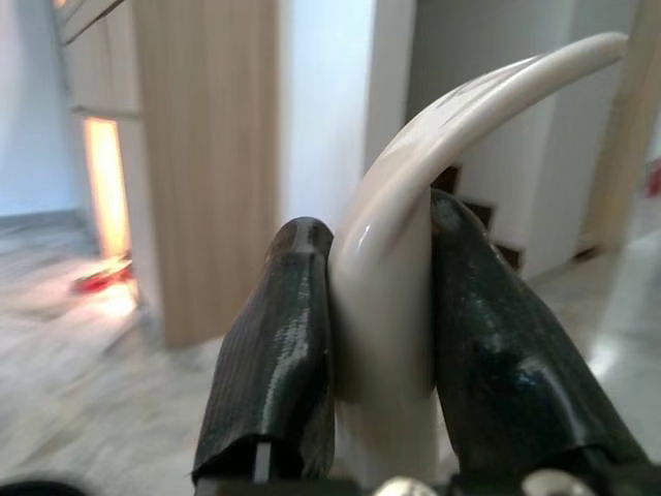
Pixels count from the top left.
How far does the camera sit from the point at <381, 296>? Around 6.8 cm.
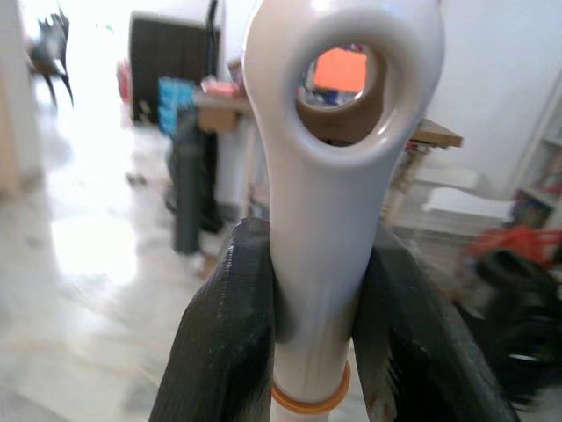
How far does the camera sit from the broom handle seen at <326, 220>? Around 6.3 cm.
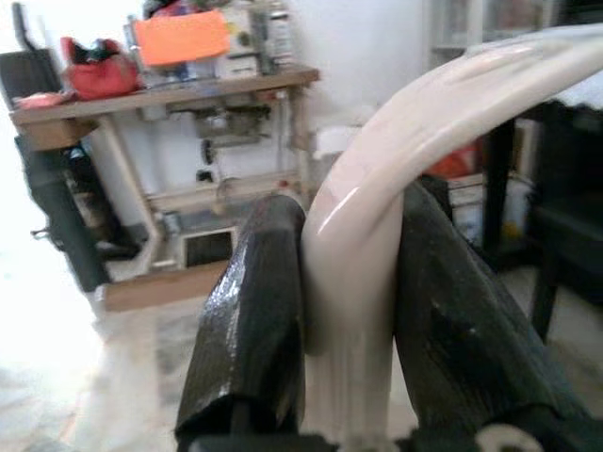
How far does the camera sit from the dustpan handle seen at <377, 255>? Around 6.7 cm.
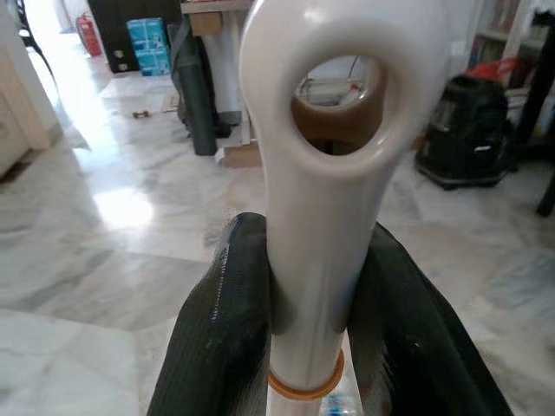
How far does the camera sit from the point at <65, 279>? Around 114.7 cm.
